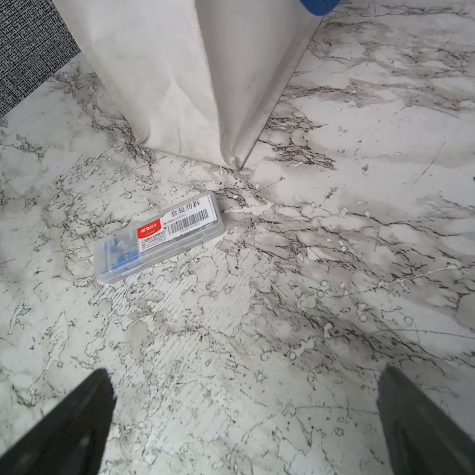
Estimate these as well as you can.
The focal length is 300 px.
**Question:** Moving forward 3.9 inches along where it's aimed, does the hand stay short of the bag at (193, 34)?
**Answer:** Yes

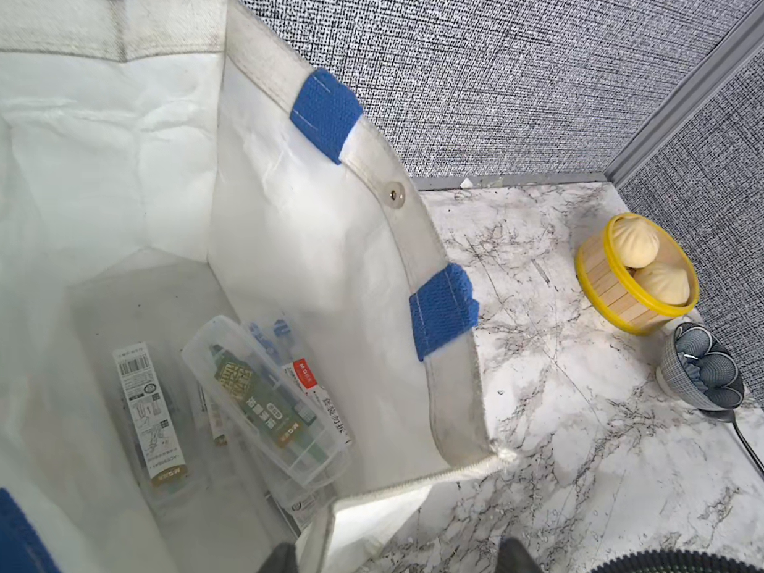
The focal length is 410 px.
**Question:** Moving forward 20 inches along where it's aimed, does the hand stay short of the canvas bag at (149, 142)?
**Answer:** No

